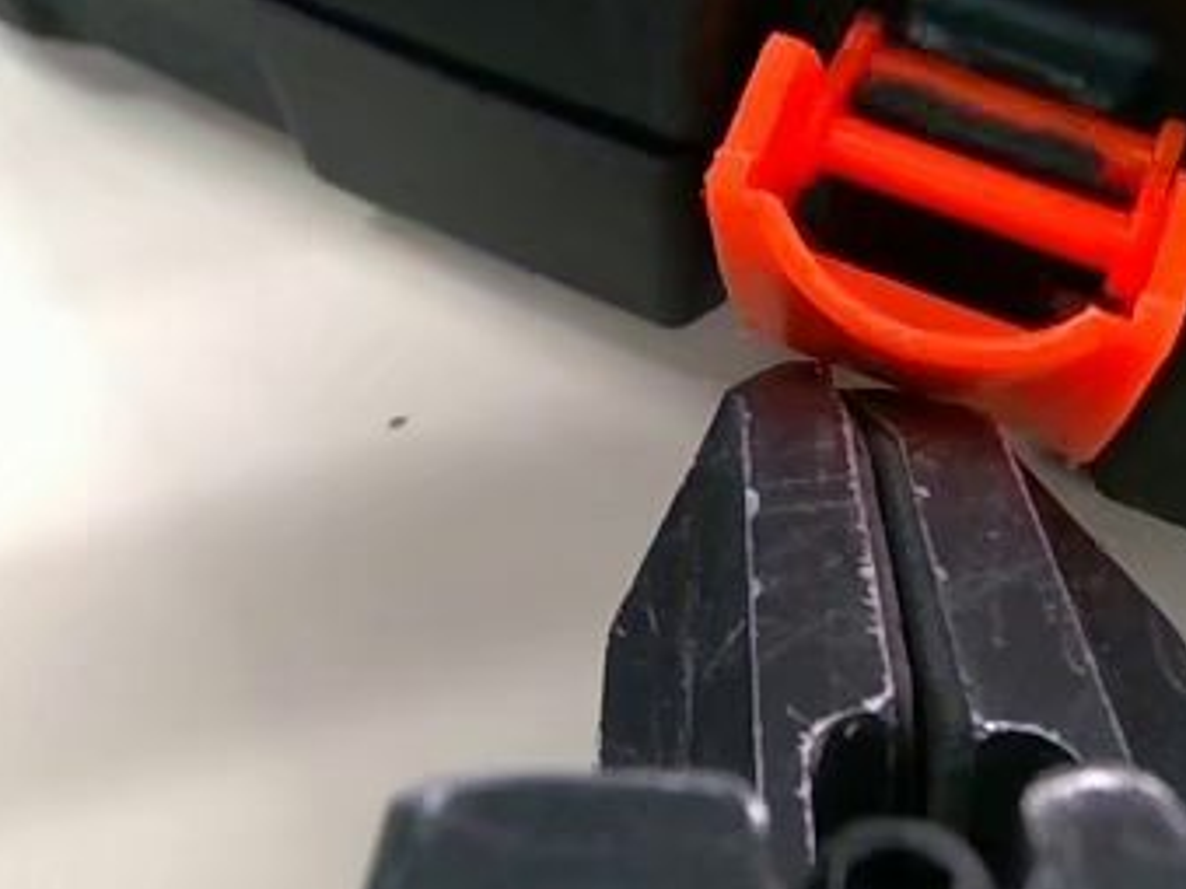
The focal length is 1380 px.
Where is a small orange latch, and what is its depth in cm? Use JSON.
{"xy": [1082, 208], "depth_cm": 7.8}
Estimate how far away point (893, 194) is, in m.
0.081
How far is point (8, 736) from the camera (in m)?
0.098
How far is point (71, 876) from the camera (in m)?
0.093
